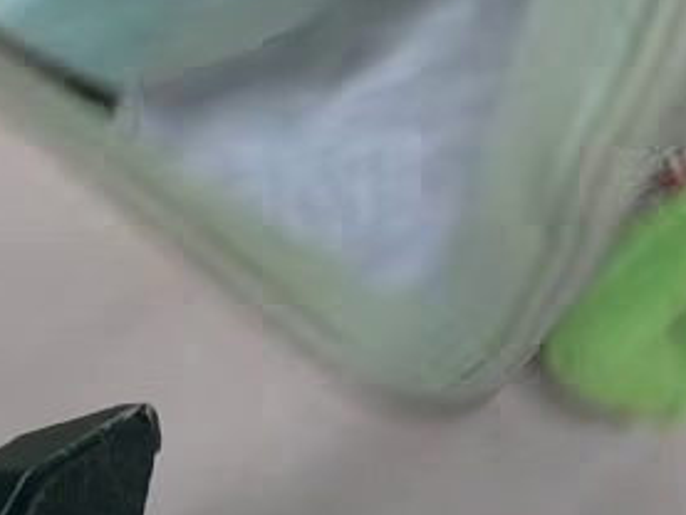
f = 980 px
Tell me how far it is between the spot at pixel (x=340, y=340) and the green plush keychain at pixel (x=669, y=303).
~0.070 metres.
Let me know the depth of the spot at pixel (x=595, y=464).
~0.201 metres.
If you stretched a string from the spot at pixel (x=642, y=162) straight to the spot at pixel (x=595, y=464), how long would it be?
~0.069 metres.
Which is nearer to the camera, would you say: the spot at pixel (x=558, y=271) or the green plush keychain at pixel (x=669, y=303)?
The spot at pixel (x=558, y=271).
